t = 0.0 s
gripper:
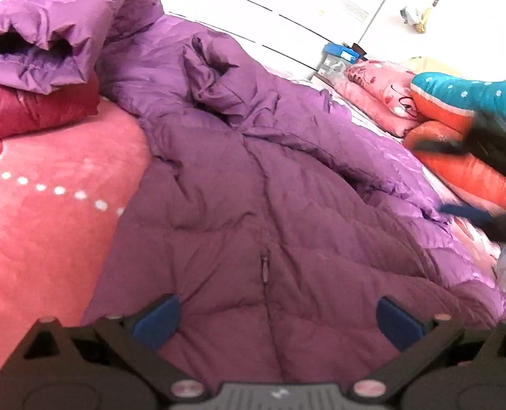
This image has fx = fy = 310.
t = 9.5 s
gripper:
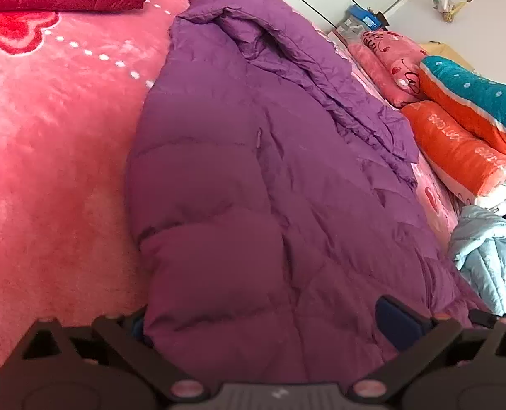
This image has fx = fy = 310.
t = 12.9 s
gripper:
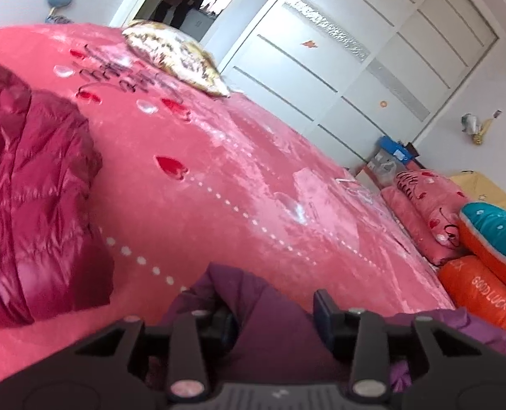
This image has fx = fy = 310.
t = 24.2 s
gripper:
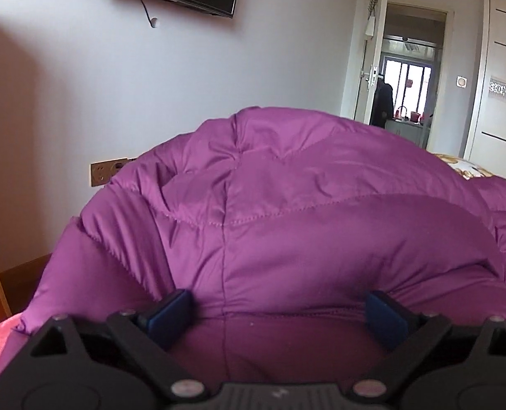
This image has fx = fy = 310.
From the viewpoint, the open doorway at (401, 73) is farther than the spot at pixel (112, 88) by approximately one hundred sixty-nine centimetres.
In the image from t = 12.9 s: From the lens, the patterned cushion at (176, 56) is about seventy-eight centimetres away.
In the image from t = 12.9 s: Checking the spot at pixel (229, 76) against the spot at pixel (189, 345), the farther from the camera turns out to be the spot at pixel (229, 76).
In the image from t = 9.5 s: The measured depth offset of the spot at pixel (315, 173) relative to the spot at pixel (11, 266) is fifteen centimetres.
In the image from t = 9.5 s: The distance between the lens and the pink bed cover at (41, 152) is fourteen centimetres.
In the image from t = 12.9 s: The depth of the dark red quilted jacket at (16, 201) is sixteen centimetres.
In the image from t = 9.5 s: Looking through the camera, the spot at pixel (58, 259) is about twelve centimetres away.
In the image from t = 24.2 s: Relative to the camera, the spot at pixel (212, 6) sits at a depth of one hundred fourteen centimetres.
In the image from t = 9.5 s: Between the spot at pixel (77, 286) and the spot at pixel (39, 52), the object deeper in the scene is the spot at pixel (39, 52).
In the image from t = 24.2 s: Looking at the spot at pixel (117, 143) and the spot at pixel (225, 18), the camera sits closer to the spot at pixel (117, 143).
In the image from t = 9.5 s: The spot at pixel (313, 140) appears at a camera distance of twenty-nine centimetres.
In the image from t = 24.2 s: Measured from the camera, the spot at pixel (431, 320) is eight centimetres away.
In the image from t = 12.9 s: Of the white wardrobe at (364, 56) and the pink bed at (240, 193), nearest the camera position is the pink bed.
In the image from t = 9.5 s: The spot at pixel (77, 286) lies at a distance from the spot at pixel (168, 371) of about eight centimetres.
